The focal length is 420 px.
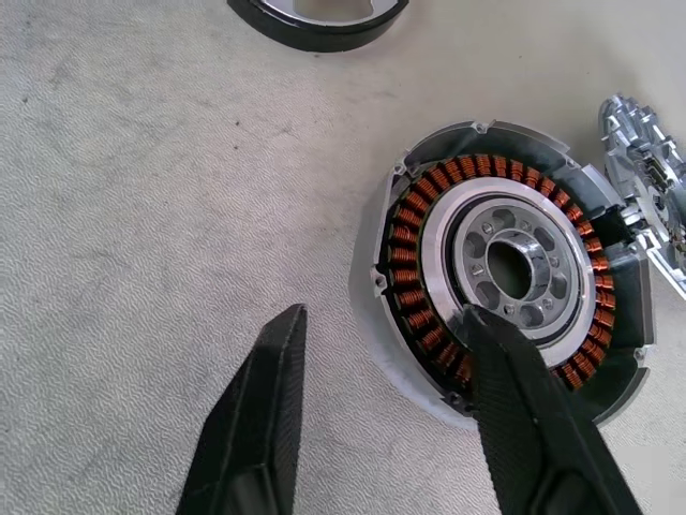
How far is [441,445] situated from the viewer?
0.119 m

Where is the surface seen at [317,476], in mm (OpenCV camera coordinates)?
(-5, 57, 108)

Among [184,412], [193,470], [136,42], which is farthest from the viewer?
[136,42]

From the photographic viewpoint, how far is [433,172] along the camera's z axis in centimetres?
11.9

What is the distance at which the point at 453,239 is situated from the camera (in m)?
0.114

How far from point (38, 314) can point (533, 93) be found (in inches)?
7.60

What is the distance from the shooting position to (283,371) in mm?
75

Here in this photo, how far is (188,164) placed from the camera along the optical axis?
126 millimetres

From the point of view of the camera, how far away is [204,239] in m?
0.120

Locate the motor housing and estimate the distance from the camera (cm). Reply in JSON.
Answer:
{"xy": [504, 268], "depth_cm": 11.9}

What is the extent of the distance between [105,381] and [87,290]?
24 mm

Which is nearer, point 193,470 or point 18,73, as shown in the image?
point 193,470

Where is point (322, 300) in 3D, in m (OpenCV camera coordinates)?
(-0.005, 0.013, 0.123)

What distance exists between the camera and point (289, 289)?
12.2 centimetres

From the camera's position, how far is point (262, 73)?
14.4 cm

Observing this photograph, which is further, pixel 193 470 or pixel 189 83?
pixel 189 83

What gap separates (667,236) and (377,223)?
0.100m

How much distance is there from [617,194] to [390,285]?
9.1cm
